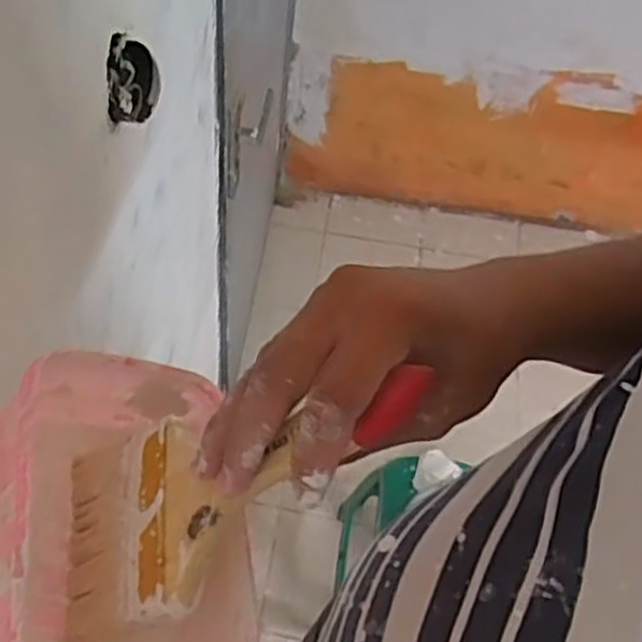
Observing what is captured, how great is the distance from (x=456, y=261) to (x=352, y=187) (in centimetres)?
41.4

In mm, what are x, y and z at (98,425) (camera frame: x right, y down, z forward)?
(-120, 56, 411)

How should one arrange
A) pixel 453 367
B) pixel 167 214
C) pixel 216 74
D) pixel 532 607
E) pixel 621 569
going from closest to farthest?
pixel 621 569
pixel 532 607
pixel 453 367
pixel 167 214
pixel 216 74

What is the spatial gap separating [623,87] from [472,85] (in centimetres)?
38.8

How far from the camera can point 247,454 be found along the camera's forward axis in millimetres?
310

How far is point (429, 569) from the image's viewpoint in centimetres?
35.6

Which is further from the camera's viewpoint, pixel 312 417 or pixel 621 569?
pixel 312 417

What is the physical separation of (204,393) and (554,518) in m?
0.181

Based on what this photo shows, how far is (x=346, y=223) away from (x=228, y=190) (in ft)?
4.190

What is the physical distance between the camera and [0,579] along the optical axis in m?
0.311

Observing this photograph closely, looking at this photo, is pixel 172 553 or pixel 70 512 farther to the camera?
pixel 70 512

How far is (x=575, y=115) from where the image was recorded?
7.435ft

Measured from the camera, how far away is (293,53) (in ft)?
7.042

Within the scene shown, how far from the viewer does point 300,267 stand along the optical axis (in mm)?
2469

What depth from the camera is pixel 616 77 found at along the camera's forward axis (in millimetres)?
2155

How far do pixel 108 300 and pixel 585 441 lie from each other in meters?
0.487

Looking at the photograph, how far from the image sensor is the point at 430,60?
7.050ft

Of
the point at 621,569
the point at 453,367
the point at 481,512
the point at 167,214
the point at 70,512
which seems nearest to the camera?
the point at 621,569

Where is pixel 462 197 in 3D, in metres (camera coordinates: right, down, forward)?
(0.447, -0.396, 2.562)

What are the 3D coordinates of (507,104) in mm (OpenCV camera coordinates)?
(512, -604, 2246)

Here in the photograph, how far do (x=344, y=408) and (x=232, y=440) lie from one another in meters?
0.053

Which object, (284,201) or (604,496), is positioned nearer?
(604,496)

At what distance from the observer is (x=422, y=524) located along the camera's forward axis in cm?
39.8
